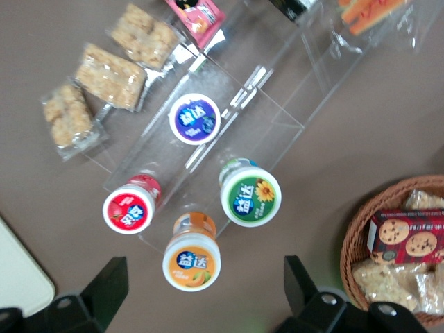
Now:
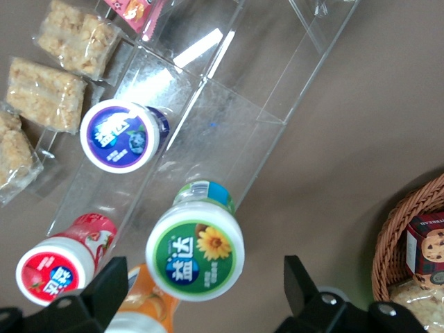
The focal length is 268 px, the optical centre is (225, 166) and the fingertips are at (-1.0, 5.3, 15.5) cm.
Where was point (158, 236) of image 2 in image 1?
[233, 182]
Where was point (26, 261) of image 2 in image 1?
[112, 198]
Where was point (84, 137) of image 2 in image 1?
[173, 116]
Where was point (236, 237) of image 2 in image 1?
[278, 189]
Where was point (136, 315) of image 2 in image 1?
[202, 235]
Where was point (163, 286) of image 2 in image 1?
[230, 215]
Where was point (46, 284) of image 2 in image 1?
[124, 216]
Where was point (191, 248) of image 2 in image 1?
[251, 192]
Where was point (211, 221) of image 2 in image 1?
[265, 177]
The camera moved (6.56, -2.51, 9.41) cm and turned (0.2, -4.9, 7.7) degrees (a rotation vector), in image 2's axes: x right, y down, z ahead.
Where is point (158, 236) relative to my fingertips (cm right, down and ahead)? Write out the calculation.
Same point in image 1: (233, 182)
Lens distortion: small
Corrected for the turn = (233, 182) rotated by (-0.2, 4.9, -7.7) degrees = (258, 180)
Shift in x = 258 − 158 = 100 px
Pixels from centre = 258 − 225 = 33 px
Depth = (focal length × move right − pixels from centre × move ahead) ÷ shift = (268 × 6.56 − 33 × 9.41) ÷ 100 = (1758.08 − 310.53) ÷ 100 = 1447.55 ÷ 100 = 14.5 cm
Right of the camera = (x − centre x) × depth ÷ focal length = (158 − 225) × 14.5 ÷ 268 = -3.6 cm
Down from the camera = (y − centre y) × depth ÷ focal length = (236 − 166) × 14.5 ÷ 268 = 3.8 cm
Offset = (right, down, depth) − fingertips = (-3.6, 3.8, 14.5) − (-1.0, 5.3, 15.5) = (-2.6, -1.5, -1.0) cm
Is that point where the fingertips would close? maybe
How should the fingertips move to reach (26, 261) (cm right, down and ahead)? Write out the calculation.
Same point in image 1: (112, 198)
Lens distortion: small
Corrected for the turn = (112, 198) rotated by (-0.2, 4.9, -7.7) degrees = (143, 211)
Shift in x = 143 − 26 = 117 px
Pixels from centre = 143 − 225 = -82 px
Depth = (focal length × move right − pixels from centre × move ahead) ÷ shift = (268 × 6.56 − (-82) × 9.41) ÷ 117 = (1758.08 − (-771.62)) ÷ 117 = 2529.7 ÷ 117 = 21.6 cm
Right of the camera ≈ -16.2 cm
Down from the camera ≈ 7.8 cm
Offset = (right, down, depth) − fingertips = (-16.2, 7.8, 21.6) − (-1.0, 5.3, 15.5) = (-15.2, 2.5, 6.1) cm
Is that point where the fingertips would close? no
